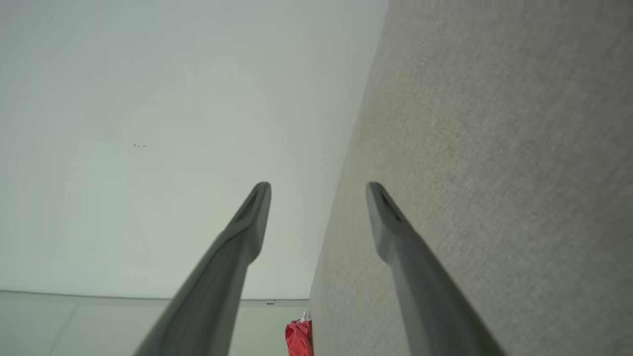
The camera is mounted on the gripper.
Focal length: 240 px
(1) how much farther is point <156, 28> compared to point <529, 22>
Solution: ~14.9 inches
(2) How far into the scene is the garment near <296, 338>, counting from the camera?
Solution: ~22.4 inches
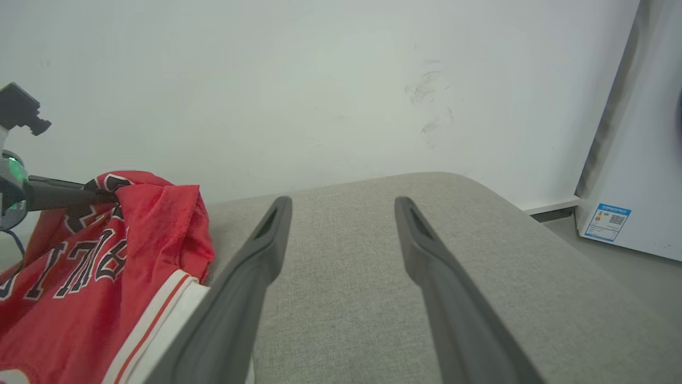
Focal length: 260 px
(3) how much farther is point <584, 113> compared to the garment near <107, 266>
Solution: ~17.2 inches
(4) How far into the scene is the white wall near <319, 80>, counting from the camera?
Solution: ~21.0 inches
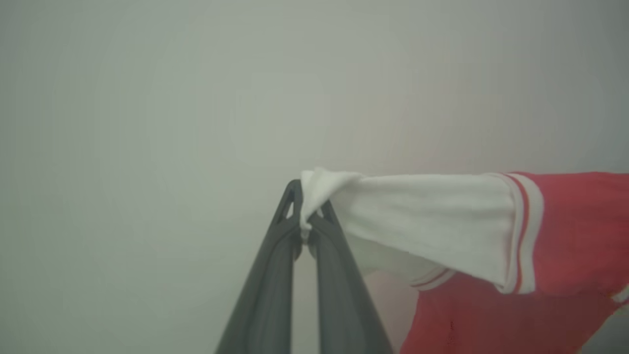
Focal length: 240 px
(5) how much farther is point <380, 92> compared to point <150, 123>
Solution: ~2.1 inches
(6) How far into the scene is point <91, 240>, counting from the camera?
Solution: ~12.1 inches
